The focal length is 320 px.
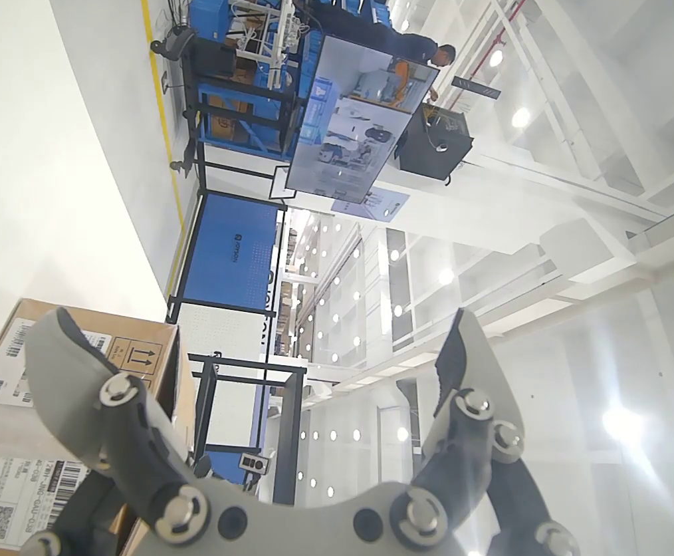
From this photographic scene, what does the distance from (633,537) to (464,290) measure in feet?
13.10

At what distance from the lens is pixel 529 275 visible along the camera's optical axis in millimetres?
5434

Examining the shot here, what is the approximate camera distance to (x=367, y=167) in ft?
10.12

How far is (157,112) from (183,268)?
5.783ft

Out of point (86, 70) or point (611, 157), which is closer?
point (86, 70)

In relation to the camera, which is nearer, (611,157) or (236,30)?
(236,30)

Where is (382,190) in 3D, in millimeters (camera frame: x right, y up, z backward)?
(556, 1076, -4079)

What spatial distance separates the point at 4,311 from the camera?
0.26 metres

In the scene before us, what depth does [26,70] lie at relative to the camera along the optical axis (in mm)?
244

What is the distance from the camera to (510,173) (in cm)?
475.1

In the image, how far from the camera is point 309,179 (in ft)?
10.46

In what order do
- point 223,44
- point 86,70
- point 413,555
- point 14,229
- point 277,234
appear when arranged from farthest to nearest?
point 277,234, point 223,44, point 86,70, point 14,229, point 413,555

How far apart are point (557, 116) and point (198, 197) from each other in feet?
19.41

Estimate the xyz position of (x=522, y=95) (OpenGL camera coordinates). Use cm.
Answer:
(331.0, 325.1, -602.7)

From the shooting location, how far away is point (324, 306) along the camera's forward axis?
7.44m

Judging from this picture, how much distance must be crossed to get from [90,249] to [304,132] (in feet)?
8.49

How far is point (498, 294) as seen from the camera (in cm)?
565.7

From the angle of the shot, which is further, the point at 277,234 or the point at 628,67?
the point at 628,67

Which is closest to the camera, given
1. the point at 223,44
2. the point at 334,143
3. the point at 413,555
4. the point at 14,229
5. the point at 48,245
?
the point at 413,555

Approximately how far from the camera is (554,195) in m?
4.95

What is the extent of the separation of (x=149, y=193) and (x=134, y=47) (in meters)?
0.94

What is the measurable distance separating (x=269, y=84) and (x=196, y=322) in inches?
94.19

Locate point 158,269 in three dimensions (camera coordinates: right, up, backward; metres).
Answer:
(-1.658, 0.090, -2.804)
